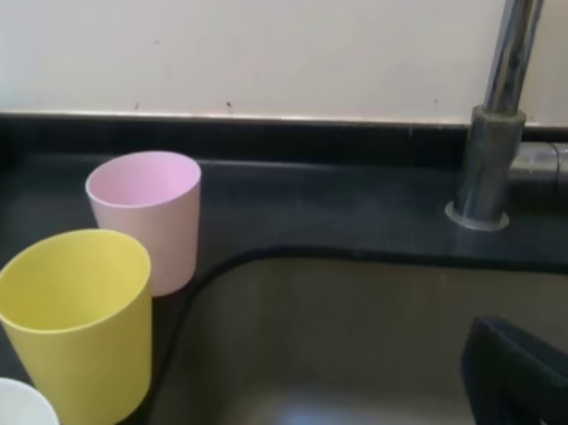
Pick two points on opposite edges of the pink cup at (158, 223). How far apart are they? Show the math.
Physical span ≈ 6.5 cm
Endpoints: (98, 223), (198, 223)
Span in the image = 198 − 98 = 100 px
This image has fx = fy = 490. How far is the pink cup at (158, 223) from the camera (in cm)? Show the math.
Distance from the camera = focal length × physical span / span in the image = 490 × 6.5 / 100 = 31.9 cm
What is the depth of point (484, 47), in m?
0.448
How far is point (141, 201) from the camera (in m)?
0.352
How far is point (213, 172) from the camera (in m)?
0.500
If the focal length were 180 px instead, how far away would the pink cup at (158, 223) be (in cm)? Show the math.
Distance from the camera = focal length × physical span / span in the image = 180 × 6.5 / 100 = 11.7 cm
